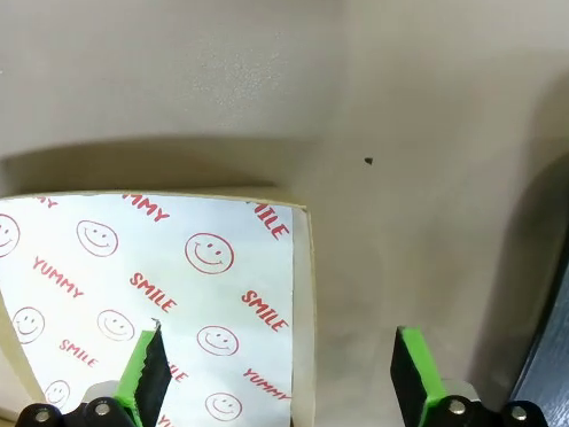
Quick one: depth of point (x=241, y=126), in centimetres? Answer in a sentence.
In camera coordinates, point (x=241, y=126) has a depth of 12.6 cm.
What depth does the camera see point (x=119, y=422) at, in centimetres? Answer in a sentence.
The z-distance from the camera to point (x=119, y=422) is 8.3 cm.
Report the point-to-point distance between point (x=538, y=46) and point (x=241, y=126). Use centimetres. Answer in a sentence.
Point (x=538, y=46) and point (x=241, y=126) sit about 9.8 cm from each other.
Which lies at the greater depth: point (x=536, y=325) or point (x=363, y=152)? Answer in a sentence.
Given point (x=536, y=325) and point (x=363, y=152), the farther one from the lens is point (x=536, y=325).
